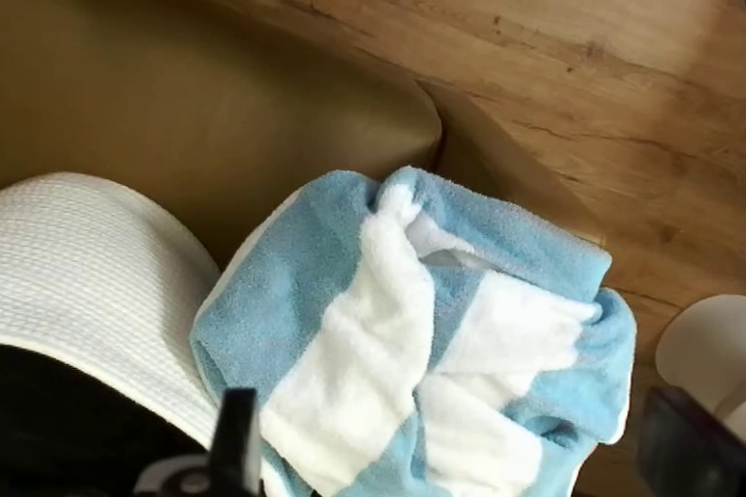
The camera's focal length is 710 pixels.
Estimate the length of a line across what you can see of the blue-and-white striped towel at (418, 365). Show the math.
True size ≈ 36.9 cm
Endpoints: (215, 289), (616, 439)
Size in pixels = √((616 - 215)² + (439 - 289)²) = 428 px
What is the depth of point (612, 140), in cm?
126.1
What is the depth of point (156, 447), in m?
0.748
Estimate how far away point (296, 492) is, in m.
0.656
